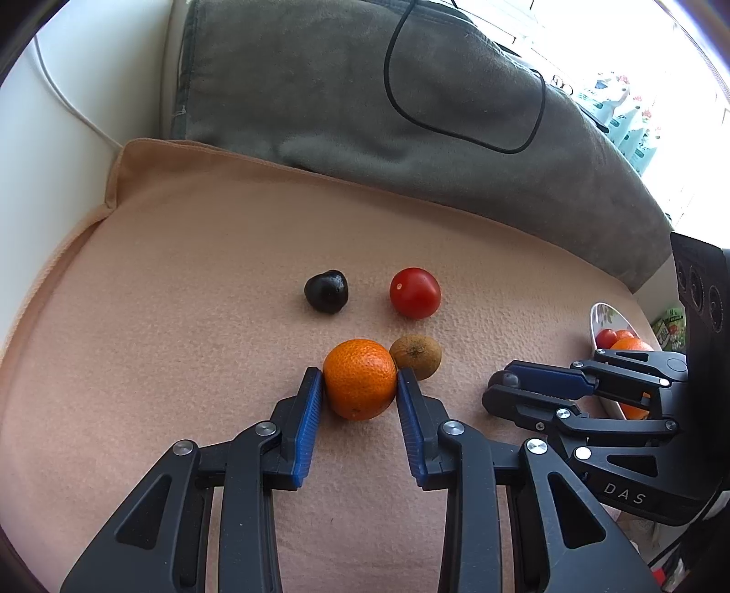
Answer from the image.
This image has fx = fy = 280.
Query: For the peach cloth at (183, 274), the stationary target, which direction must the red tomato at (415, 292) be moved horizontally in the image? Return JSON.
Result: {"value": "left"}
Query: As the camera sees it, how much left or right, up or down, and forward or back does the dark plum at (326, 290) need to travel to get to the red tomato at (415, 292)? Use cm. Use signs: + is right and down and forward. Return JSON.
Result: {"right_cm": 5.1, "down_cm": 0.1, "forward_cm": 1.0}
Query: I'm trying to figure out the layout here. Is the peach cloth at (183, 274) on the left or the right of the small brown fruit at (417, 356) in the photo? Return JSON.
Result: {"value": "left"}
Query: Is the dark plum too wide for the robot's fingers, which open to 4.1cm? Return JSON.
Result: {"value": false}
